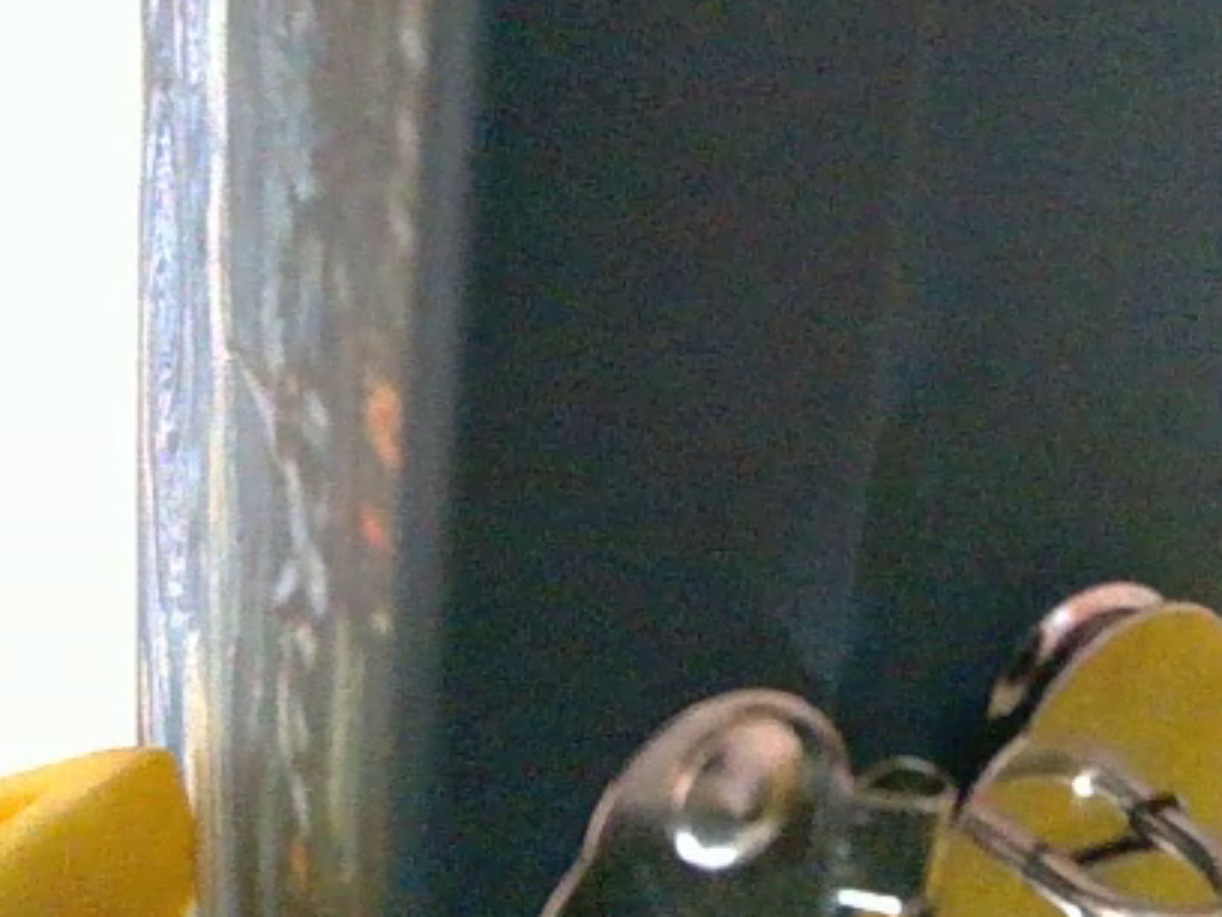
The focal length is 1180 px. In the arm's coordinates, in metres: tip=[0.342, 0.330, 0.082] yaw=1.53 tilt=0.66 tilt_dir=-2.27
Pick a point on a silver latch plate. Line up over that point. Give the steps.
Silver latch plate: at (726, 864)
Where the gripper would land: (1065, 596)
Gap right in the picture: about 0.015 m, after correcting for the viewing angle (in raw pixels, the point is left of the landing spot)
Gap up in the picture: about 0.013 m, after correcting for the viewing angle (in raw pixels, the point is below the landing spot)
Picture right, in the arm's axes = (cos(yaw), sin(yaw)) = (cos(1.53), sin(1.53)) = (0.041, 0.999)
Picture up, in the arm's axes = (-sin(yaw), cos(yaw)) = (-0.999, 0.041)
Move = gap right * picture right + gap up * picture up = 0.015 * (0.041, 0.999) + 0.013 * (-0.999, 0.041) = (-0.012, 0.016) m
New position = tip + move = (0.342, 0.330) + (-0.012, 0.016) = (0.330, 0.346) m
Length of the move = sqrt((-0.012)^2 + 0.016^2) = 0.02000 m
Lined up already (within 0.02 m)? 0.02000 >= 0.02, so no
